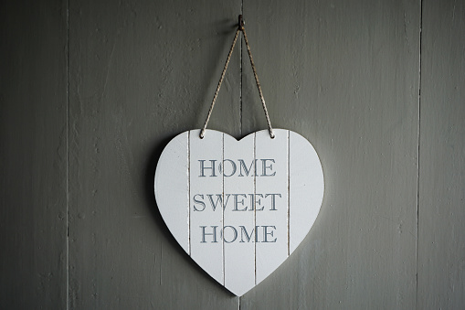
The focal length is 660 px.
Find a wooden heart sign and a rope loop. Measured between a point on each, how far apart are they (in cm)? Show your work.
Wooden heart sign: at (238, 200), depth: about 86.6 cm
Rope loop: at (223, 76), depth: about 85.6 cm
Difference in the image plane: about 16.2 cm
Depth difference = 86.6 - 85.6 = 1.0 cm
Total distance = sqrt(difference in the image plane^2 + depth difference^2) = sqrt(16.2^2 + 1.0^2) = 16.2 cm
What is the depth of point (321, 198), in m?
0.869
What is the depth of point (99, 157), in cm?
87.2
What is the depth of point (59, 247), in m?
0.873
